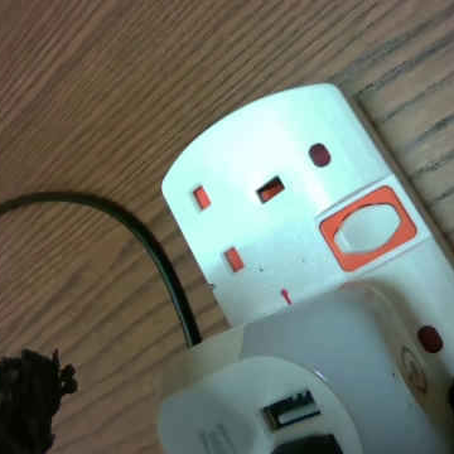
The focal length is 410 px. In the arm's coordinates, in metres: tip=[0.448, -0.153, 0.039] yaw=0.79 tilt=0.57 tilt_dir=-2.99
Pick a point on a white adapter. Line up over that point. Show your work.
White adapter: pixel (276, 377)
Going straight down, the gripper lands at: (258, 375)
Offset right in the image ~ 0.009 m
Offset up in the image ~ 0.005 m
Image right, in the arm's axes = (cos(yaw), sin(yaw)) = (cos(0.79), sin(0.79)) = (0.704, 0.710)
Image up, in the arm's axes = (-sin(yaw), cos(yaw)) = (-0.710, 0.704)
Move = offset right * image right + offset up * image up = 0.009 * (0.704, 0.710) + 0.005 * (-0.710, 0.704) = (0.003, 0.010) m
Target = tip + move = (0.448, -0.153) + (0.003, 0.010) = (0.451, -0.143) m
Distance to move = sqrt(0.003**2 + 0.010**2) = 0.010 m
Lined up already (within 0.02 m)? 0.010 < 0.02, so yes
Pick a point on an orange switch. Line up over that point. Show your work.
Orange switch: pixel (367, 230)
Going straight down, the gripper lands at: (258, 375)
Offset right in the image ~ 0.019 m
Offset up in the image ~ 0.032 m
Image right, in the arm's axes = (cos(yaw), sin(yaw)) = (cos(0.79), sin(0.79)) = (0.704, 0.710)
Image up, in the arm's axes = (-sin(yaw), cos(yaw)) = (-0.710, 0.704)
Move = offset right * image right + offset up * image up = 0.019 * (0.704, 0.710) + 0.032 * (-0.710, 0.704) = (-0.009, 0.036) m
Target = tip + move = (0.448, -0.153) + (-0.009, 0.036) = (0.439, -0.117) m
Distance to move = sqrt((-0.009)**2 + 0.036**2) = 0.037 m
Lined up already (within 0.02 m)? 0.037 >= 0.02, so no
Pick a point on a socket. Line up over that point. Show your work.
Socket: pixel (276, 164)
Going straight down, the gripper lands at: (258, 375)
Offset right in the image ~ -0.007 m (measured parallel to the ground, though from here the point appears right of the landing spot)
Offset up in the image ~ 0.050 m
Image right, in the arm's axes = (cos(yaw), sin(yaw)) = (cos(0.79), sin(0.79)) = (0.704, 0.710)
Image up, in the arm's axes = (-sin(yaw), cos(yaw)) = (-0.710, 0.704)
Move = offset right * image right + offset up * image up = -0.007 * (0.704, 0.710) + 0.050 * (-0.710, 0.704) = (-0.040, 0.030) m
Target = tip + move = (0.448, -0.153) + (-0.040, 0.030) = (0.408, -0.123) m
Distance to move = sqrt((-0.040)**2 + 0.030**2) = 0.050 m
Lined up already (within 0.02 m)? 0.050 >= 0.02, so no
